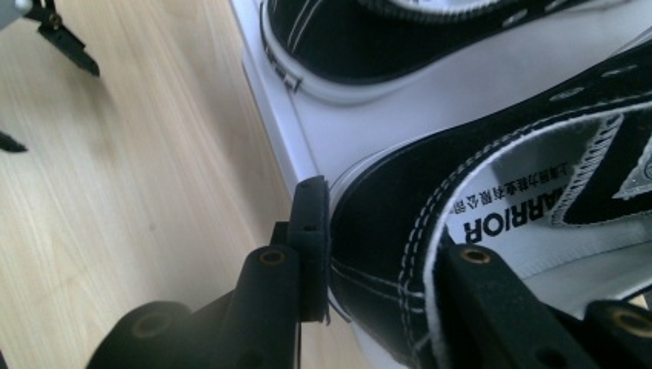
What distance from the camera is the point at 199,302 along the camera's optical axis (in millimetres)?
309

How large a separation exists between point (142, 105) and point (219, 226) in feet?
0.434

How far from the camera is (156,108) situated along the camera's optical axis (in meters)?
0.308

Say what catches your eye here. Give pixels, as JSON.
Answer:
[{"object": "rack", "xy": [494, 85]}]

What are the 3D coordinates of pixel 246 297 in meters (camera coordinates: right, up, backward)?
(-0.015, -0.021, -0.062)

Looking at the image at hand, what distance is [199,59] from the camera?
31.4cm

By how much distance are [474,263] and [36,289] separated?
36.7cm

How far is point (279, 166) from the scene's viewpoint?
1.050ft

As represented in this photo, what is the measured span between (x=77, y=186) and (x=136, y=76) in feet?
0.370

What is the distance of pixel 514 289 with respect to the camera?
0.064 m

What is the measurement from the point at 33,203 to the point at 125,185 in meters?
0.077

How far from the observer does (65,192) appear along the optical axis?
0.968ft

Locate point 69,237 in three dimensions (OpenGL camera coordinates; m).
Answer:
(-0.227, -0.048, -0.295)

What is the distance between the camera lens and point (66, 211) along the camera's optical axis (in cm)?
29.5

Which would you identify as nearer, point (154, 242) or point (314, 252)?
point (314, 252)

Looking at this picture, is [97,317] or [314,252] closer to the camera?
[314,252]

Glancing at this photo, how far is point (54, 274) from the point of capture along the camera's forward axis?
293mm
